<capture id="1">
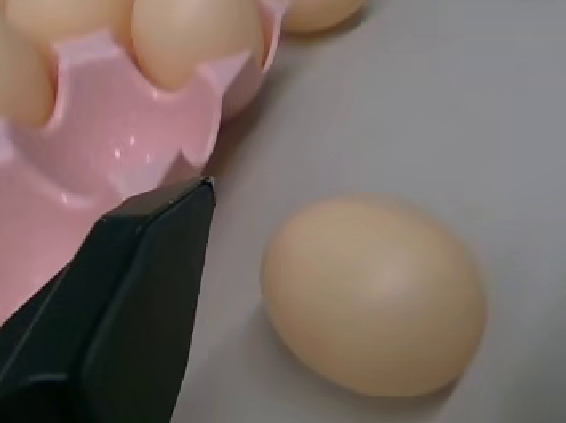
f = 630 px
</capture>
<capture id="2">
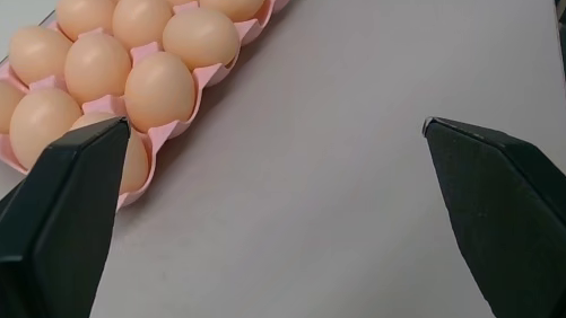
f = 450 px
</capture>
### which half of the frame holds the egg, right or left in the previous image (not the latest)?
Right.

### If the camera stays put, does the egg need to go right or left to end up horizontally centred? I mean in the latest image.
Right.

